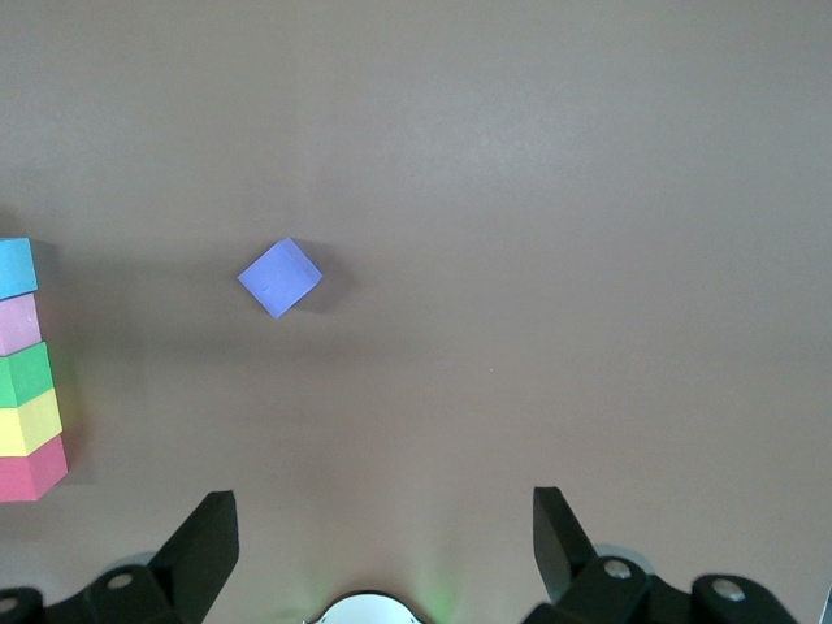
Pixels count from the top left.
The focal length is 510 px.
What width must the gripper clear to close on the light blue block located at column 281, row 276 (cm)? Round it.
Approx. 7 cm
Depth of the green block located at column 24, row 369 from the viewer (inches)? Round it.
Approx. 22 in
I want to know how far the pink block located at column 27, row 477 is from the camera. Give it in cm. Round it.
Approx. 58 cm
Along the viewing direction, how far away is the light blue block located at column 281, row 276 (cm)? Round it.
Approx. 53 cm
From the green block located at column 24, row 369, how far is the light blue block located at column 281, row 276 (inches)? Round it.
Approx. 13 in
